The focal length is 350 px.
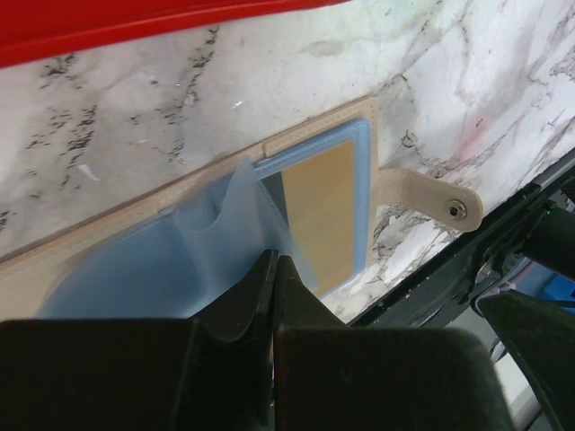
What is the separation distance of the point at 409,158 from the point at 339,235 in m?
0.061

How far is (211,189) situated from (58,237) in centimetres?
4.8

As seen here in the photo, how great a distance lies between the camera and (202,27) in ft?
0.322

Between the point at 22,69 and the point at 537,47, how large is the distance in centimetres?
26.5

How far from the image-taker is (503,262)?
371mm

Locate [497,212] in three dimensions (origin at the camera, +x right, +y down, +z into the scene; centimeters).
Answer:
(19.7, -0.7, 33.2)

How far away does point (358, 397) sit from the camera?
3.0 cm

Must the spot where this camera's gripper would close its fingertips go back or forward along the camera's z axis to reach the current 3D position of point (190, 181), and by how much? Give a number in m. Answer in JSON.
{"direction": "back", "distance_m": 0.033}

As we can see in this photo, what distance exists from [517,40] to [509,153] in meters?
0.097

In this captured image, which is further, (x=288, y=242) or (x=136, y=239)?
(x=288, y=242)

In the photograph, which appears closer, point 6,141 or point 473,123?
point 6,141

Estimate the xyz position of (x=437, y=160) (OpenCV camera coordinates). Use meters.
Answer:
(0.089, -0.036, 0.211)

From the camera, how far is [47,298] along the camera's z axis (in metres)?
0.107

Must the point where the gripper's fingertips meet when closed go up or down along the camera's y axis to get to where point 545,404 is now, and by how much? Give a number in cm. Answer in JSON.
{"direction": "down", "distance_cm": 3.9}

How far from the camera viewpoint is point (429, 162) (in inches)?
8.13

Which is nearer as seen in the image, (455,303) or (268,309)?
(268,309)

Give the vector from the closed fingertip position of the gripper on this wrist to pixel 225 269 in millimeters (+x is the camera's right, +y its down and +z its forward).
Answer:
(-19, 1, -9)

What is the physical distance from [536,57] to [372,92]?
0.149 m

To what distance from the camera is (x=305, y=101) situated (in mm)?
132

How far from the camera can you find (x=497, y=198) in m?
0.305

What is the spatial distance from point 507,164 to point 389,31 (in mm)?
196

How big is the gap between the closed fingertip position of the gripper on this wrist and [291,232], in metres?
0.015

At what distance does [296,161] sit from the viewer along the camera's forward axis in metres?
0.137

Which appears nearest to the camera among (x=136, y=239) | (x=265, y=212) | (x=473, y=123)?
(x=136, y=239)

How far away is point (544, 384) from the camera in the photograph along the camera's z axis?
10.8cm

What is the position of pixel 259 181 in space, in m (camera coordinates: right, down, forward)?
(-0.011, -0.014, 0.131)

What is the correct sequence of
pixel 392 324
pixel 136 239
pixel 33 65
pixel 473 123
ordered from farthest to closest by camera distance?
pixel 392 324 → pixel 473 123 → pixel 136 239 → pixel 33 65
